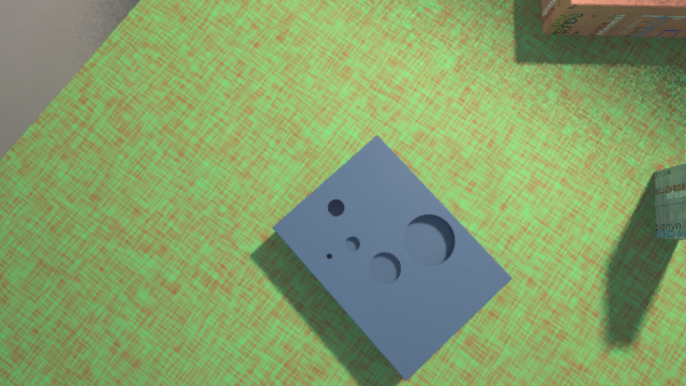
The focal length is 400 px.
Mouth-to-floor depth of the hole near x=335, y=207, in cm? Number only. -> 1
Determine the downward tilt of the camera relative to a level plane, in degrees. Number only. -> 82
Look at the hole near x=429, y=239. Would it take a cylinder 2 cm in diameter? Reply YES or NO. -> YES
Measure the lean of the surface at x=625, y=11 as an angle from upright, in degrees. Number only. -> 1
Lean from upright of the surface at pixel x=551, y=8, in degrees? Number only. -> 0
